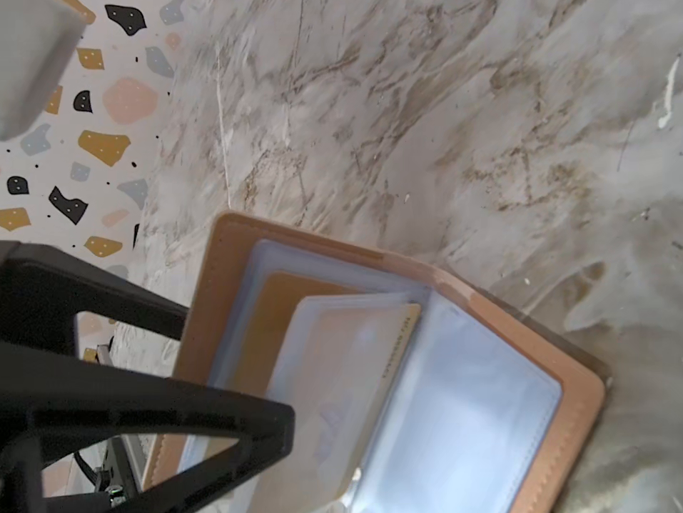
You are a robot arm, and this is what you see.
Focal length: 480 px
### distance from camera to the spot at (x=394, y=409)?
Around 18.9 centimeters.

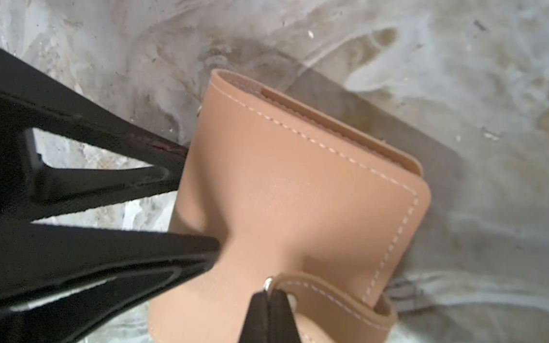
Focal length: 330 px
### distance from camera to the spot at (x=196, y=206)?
Around 11.9 centimeters.

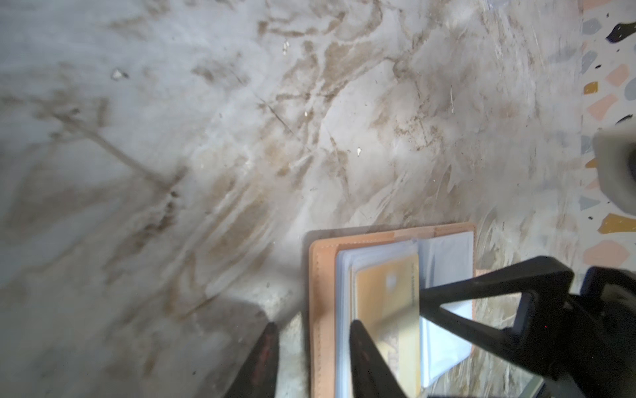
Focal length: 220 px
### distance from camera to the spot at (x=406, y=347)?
Around 13.6 centimeters.

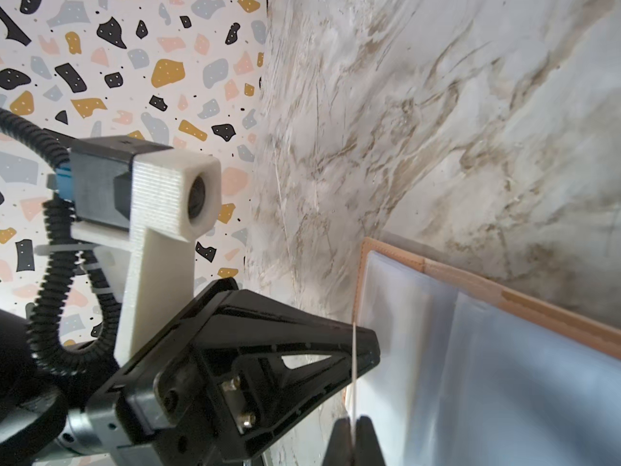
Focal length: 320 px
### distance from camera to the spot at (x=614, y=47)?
Around 8.4 centimeters.

